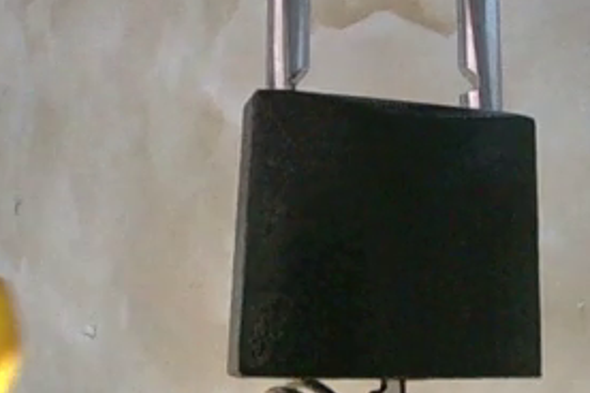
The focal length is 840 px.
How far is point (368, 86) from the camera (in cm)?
15.7
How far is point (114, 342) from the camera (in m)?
0.213
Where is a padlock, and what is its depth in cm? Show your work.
Pixel: (390, 212)
Edges: (244, 127), (533, 127)
Size in pixels = 533 - 244 = 289 px
Physical size ≈ 3.0 cm
Depth = focal length * physical size / size in pixels = 840 * 3.0 / 289 = 8.7 cm
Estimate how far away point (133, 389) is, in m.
0.205
